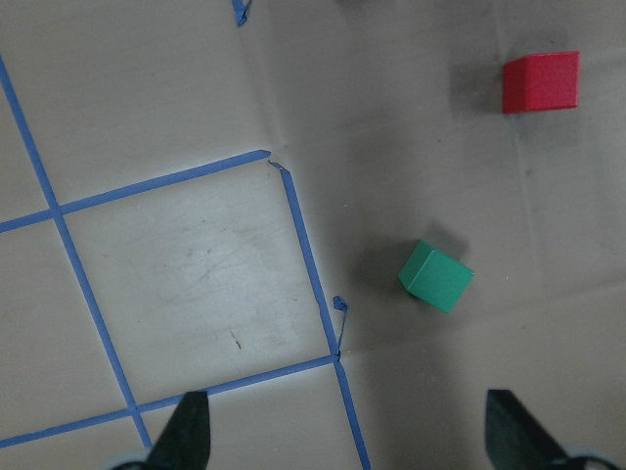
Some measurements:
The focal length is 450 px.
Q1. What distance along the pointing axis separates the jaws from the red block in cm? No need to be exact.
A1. 27 cm

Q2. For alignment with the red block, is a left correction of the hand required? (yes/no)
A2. no

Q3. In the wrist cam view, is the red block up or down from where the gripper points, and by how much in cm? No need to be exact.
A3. 17 cm up

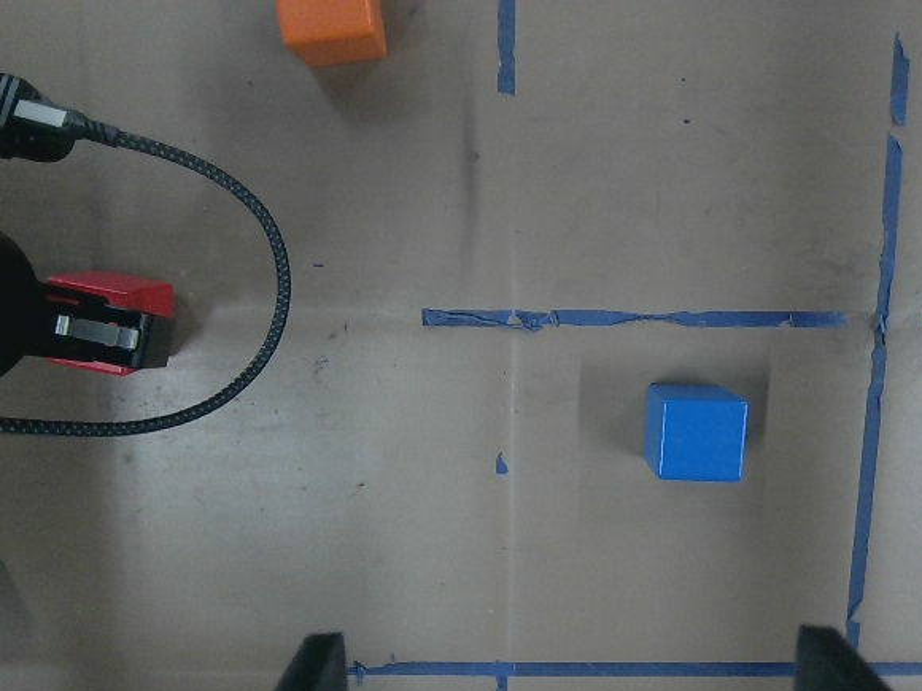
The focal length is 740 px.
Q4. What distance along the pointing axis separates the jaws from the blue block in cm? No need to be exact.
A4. 26 cm

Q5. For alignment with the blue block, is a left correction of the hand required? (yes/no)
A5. no

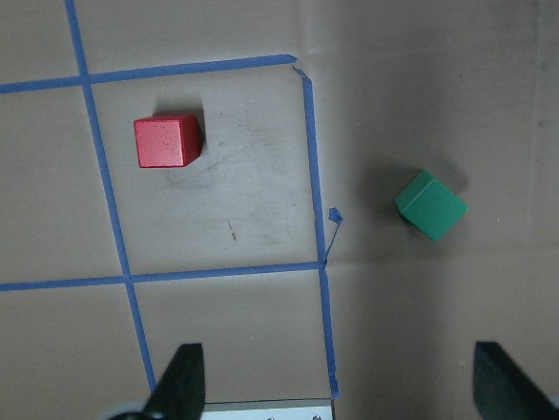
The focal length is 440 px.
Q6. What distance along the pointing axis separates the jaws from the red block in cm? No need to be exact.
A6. 27 cm

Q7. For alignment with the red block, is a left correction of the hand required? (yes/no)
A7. yes

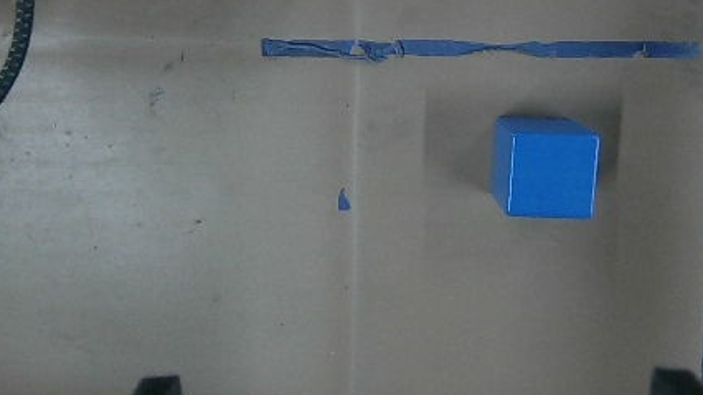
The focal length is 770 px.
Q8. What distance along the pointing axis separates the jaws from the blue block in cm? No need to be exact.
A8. 26 cm

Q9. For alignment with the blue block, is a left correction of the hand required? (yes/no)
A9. no

